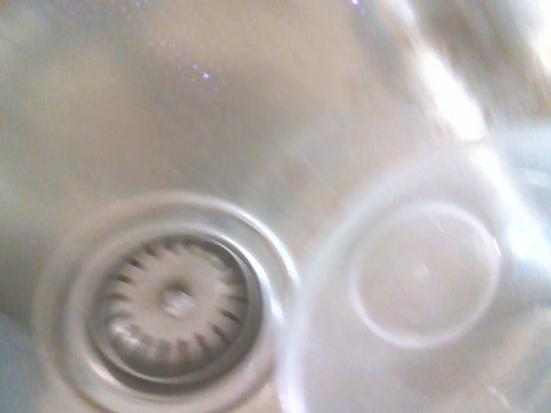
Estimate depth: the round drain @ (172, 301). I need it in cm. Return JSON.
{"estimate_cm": 26.4}

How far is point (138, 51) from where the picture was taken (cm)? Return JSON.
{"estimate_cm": 24.0}

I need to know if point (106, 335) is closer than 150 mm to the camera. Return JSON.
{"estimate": false}

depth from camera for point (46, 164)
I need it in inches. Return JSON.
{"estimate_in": 9.5}

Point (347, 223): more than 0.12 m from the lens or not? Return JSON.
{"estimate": true}

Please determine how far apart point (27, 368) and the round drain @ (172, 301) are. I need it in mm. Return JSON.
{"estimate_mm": 74}

